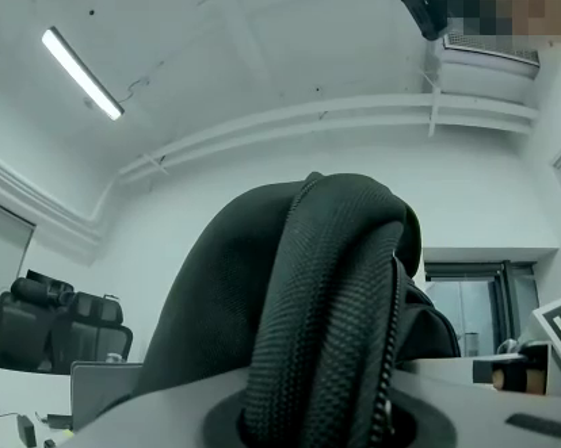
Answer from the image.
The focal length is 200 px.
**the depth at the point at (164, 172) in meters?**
The point at (164, 172) lies at roughly 2.48 m from the camera.

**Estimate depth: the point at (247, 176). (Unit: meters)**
The photo places the point at (247, 176) at a depth of 2.12 m.

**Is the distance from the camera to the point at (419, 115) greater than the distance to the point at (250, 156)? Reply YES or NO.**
NO.

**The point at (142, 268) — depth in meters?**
The scene depth at the point at (142, 268) is 2.08 m.

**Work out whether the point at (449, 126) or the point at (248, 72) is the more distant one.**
Between the point at (449, 126) and the point at (248, 72), the more distant from the lens is the point at (248, 72).

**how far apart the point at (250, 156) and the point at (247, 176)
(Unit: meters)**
The vector from the point at (250, 156) to the point at (247, 176) has a length of 0.31 m.

